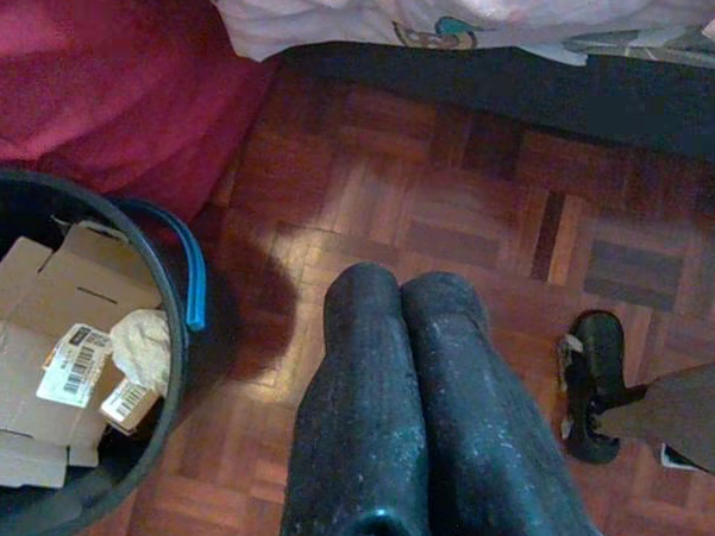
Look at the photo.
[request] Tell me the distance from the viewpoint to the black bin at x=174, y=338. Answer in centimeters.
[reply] 39.2 cm
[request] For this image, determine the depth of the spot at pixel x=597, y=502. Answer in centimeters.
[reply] 65.0 cm
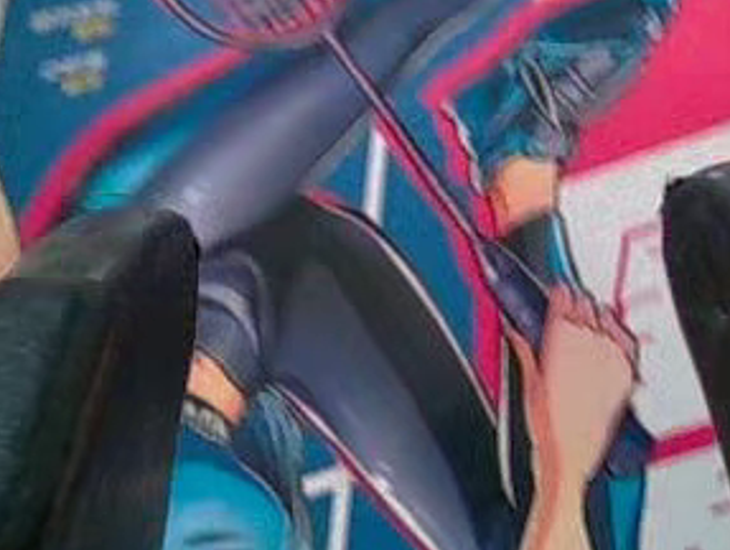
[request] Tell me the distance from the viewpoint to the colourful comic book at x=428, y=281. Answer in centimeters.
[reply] 16.3 cm
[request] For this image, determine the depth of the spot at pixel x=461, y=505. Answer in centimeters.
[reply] 15.0 cm
